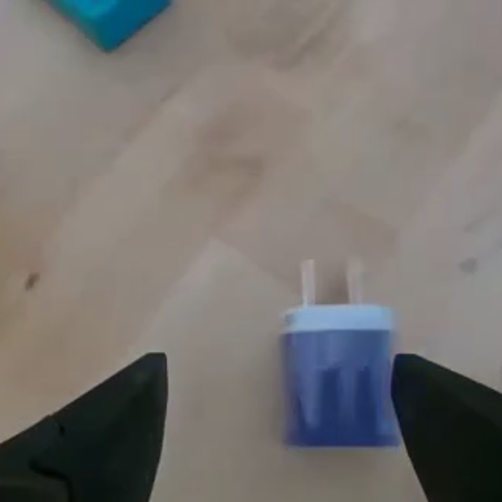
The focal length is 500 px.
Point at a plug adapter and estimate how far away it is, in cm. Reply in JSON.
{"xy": [342, 376], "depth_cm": 11.7}
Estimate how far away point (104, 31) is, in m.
0.177
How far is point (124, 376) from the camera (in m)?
0.092
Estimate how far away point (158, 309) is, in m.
0.153
